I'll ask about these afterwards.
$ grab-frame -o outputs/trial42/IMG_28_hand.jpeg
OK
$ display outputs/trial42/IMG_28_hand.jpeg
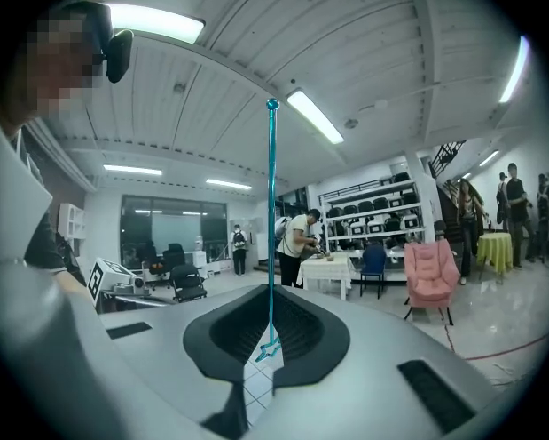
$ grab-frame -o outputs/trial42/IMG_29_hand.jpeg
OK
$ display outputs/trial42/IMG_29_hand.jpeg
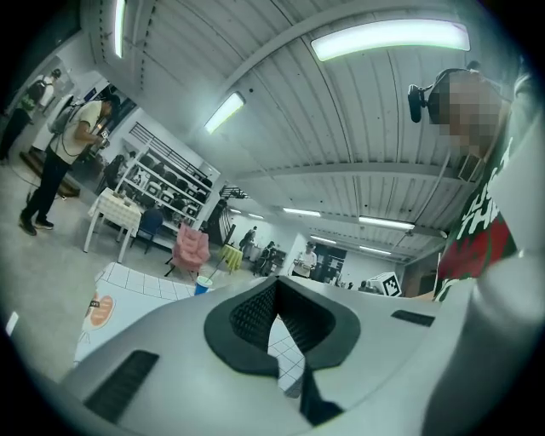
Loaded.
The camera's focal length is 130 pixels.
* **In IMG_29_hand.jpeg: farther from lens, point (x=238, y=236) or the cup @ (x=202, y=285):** point (x=238, y=236)
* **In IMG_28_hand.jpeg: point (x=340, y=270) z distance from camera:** 4.9 feet
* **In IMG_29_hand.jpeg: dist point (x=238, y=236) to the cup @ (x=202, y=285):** 16.6 feet
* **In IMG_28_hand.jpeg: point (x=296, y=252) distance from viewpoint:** 6.7 feet
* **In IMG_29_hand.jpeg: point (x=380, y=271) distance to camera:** 14.3 feet
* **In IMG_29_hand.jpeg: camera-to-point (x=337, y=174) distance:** 6.7 feet
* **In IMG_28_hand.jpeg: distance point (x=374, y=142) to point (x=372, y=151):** 1.1 feet
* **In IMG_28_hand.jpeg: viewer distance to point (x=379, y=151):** 8.1 feet
